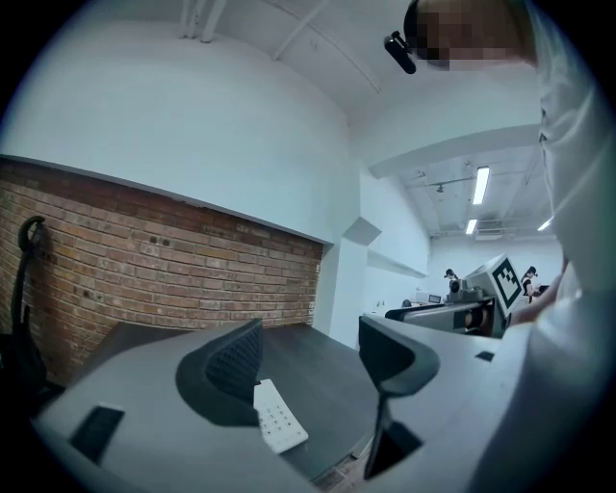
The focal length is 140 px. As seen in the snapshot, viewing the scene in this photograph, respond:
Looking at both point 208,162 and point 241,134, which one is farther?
point 241,134

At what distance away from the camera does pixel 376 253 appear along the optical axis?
5.163ft

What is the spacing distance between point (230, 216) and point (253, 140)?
48.4 cm

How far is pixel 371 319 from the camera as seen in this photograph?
81 millimetres

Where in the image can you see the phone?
[280, 420]

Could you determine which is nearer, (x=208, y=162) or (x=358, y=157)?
(x=208, y=162)

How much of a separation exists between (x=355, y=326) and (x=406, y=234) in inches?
80.43

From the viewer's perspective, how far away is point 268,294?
91.5cm

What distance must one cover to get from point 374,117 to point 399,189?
1601 millimetres

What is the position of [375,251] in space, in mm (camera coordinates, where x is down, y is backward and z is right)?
(57, -1514, 742)

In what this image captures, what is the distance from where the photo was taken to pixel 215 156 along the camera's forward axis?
0.599 meters

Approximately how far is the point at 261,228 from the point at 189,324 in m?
0.710

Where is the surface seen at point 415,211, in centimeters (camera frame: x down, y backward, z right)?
(-86.3, -302.5, 260.4)

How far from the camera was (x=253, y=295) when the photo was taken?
851mm

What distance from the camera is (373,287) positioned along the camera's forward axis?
1.781m

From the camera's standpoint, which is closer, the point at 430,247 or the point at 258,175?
the point at 258,175

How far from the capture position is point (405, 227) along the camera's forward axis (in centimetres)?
235.3

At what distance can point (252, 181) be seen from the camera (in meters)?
0.733
